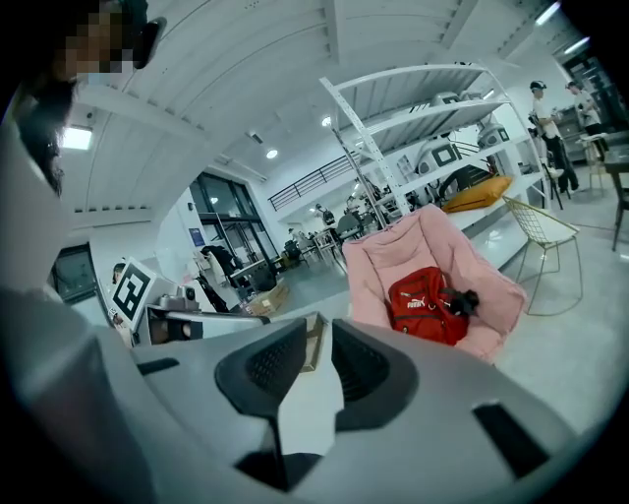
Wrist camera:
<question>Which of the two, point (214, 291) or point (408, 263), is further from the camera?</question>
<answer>The farther one is point (214, 291).</answer>
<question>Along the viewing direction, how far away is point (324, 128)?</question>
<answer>Its depth is about 4.9 metres.</answer>
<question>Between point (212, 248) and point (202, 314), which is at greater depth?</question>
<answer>The more distant is point (212, 248).</answer>
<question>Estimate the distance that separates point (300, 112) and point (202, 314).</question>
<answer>roughly 5.7 metres</answer>
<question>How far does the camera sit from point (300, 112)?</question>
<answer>Around 3.8 metres.</answer>
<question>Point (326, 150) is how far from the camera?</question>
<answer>It's 5.6 metres away.</answer>
